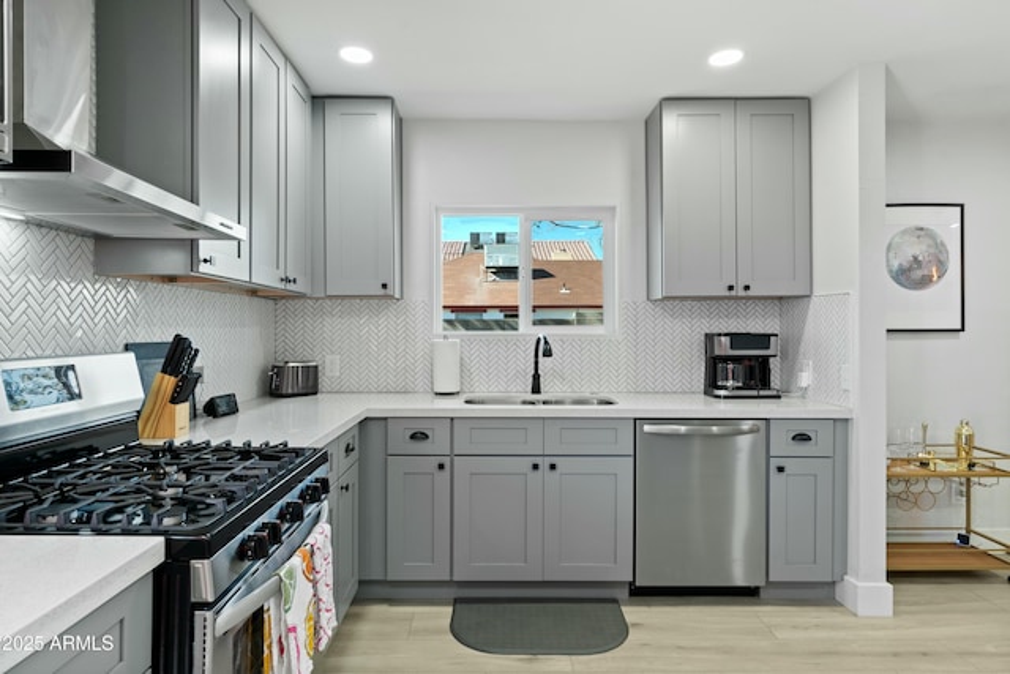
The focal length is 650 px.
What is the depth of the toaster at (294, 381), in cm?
342.6
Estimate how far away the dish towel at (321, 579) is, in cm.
177.4
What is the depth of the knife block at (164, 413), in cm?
216.2
